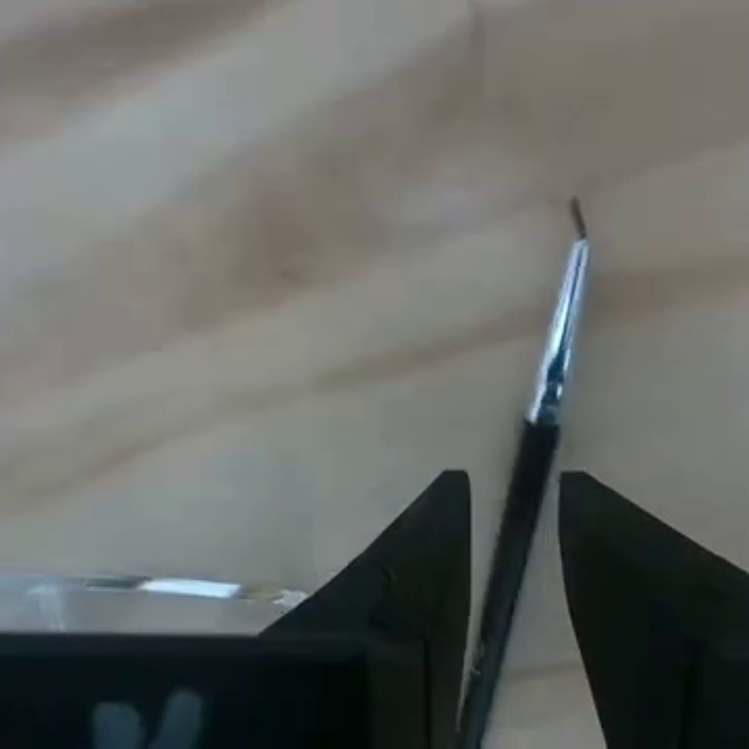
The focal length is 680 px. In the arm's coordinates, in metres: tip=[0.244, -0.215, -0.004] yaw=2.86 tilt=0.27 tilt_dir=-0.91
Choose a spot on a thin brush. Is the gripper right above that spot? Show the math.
Thin brush: pixel (541, 396)
Where the gripper would land: (521, 474)
Error right in the picture ≈ 0.003 m
Error up in the picture ≈ 0.014 m
Picture right, in the arm's axes = (cos(yaw), sin(yaw)) = (cos(2.86), sin(2.86)) = (-0.961, 0.278)
Picture up, in the arm's axes = (-sin(yaw), cos(yaw)) = (-0.278, -0.961)
Move = error right × picture right + error up × picture up = 0.003 × (-0.961, 0.278) + 0.014 × (-0.278, -0.961) = (-0.007, -0.013) m
New position = tip + move = (0.244, -0.215) + (-0.007, -0.013) = (0.237, -0.228) m
Distance to move = √((-0.007)² + (-0.013)²) = 0.015 m
Lined up (within 0.02 m)? 0.015 < 0.02, so yes
